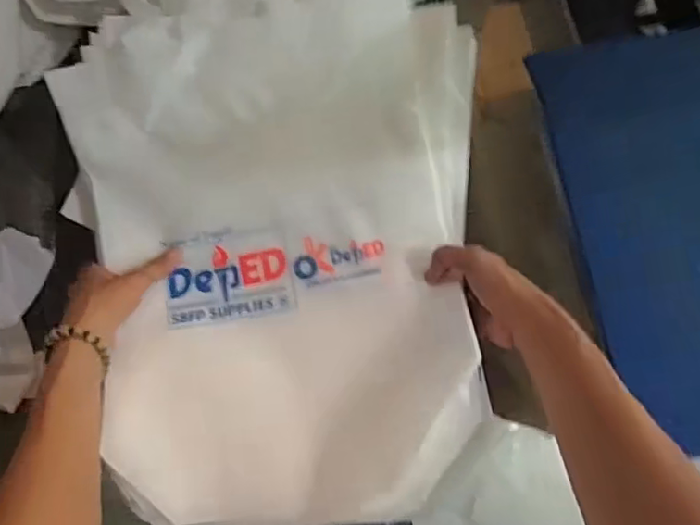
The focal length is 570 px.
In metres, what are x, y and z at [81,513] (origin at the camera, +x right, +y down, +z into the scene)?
(-0.185, 0.174, 0.377)

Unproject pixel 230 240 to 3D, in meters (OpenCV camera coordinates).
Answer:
(-0.121, -0.022, 0.559)

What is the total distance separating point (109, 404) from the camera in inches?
18.54

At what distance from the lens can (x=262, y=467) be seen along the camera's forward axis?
0.472 meters

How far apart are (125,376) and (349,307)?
0.212 meters

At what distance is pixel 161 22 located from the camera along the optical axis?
0.504m

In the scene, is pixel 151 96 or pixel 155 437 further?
pixel 151 96

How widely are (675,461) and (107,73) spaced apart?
1.745 ft

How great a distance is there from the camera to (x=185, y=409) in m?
0.483

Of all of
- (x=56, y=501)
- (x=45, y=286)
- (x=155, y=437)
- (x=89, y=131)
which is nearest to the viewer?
(x=56, y=501)

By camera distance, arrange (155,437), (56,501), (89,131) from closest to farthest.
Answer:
1. (56,501)
2. (155,437)
3. (89,131)

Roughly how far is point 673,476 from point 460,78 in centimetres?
35.0

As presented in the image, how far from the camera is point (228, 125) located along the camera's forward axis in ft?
1.752

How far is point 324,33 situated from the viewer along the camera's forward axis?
1.691 ft

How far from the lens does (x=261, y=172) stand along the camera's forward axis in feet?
1.796

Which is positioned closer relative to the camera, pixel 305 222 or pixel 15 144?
pixel 305 222

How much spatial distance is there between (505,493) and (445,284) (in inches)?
34.55

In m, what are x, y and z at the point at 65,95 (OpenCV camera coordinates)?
(-0.267, -0.157, 0.501)

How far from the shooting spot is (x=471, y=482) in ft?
4.200

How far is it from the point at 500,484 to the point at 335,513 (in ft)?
2.944

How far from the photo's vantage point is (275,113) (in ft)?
1.750

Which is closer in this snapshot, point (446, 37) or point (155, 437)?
point (155, 437)

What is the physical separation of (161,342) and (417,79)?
332mm
